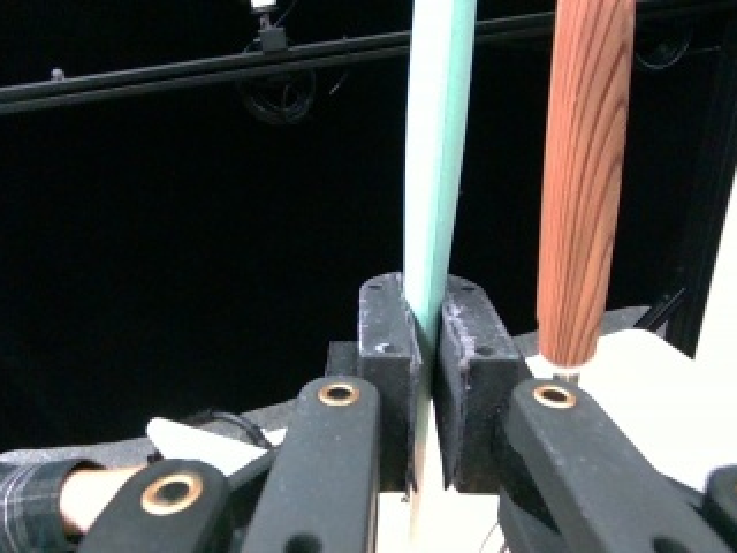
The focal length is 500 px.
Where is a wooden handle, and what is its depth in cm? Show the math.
Pixel: (574, 247)
Edges: (545, 179), (618, 185)
Span in the image = √((618 - 545)² + (185 - 179)²) = 73 px
Real span ≈ 1.8 cm
Distance = focal length × real span / span in the image = 500 × 1.8 / 73 = 12.3 cm
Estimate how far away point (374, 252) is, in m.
1.194
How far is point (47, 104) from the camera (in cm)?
81.4
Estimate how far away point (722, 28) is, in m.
1.168
